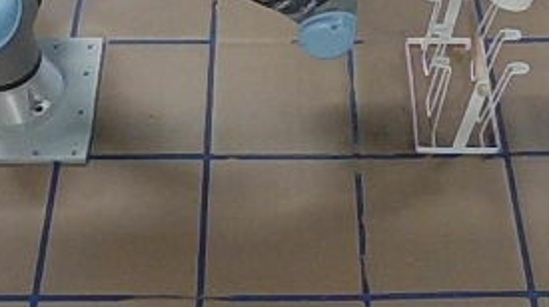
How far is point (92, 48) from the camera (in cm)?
127.3
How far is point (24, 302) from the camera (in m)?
1.06
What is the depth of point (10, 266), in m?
1.09
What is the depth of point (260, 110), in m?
1.22
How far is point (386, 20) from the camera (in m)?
1.32
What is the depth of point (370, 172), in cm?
116.2
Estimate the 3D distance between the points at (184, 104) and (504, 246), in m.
0.56
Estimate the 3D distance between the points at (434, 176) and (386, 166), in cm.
7.6
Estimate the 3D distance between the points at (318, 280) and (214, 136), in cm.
29.9
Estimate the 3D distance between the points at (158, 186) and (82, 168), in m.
0.13
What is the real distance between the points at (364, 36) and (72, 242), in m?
0.61
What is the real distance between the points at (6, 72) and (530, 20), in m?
0.89
